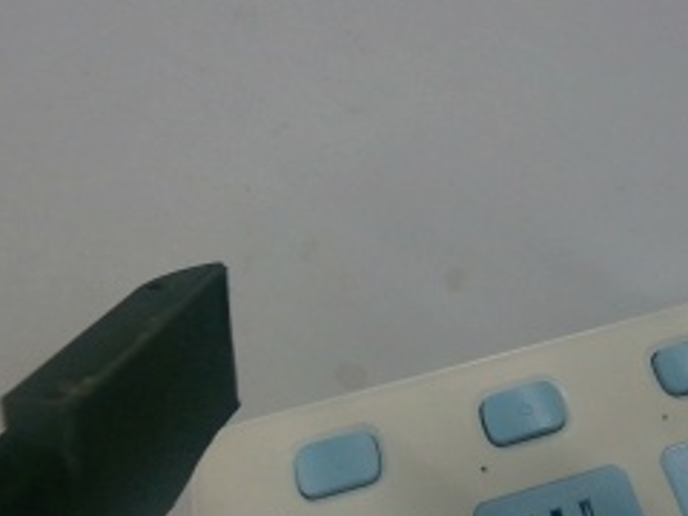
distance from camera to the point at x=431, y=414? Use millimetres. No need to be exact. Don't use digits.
One hundred forty-two millimetres.
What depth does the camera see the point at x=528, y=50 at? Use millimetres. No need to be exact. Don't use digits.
Two hundred forty-three millimetres.
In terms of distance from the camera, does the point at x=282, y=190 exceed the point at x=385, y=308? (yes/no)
Yes.
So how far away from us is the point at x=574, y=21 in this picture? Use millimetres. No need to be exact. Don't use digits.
Two hundred forty-nine millimetres.
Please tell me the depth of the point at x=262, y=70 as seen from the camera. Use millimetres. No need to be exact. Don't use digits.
Two hundred fifty-seven millimetres.
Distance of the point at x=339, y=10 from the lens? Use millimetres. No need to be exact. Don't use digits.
Two hundred seventy-three millimetres.
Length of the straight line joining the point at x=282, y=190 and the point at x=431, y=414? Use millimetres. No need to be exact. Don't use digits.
One hundred eight millimetres.
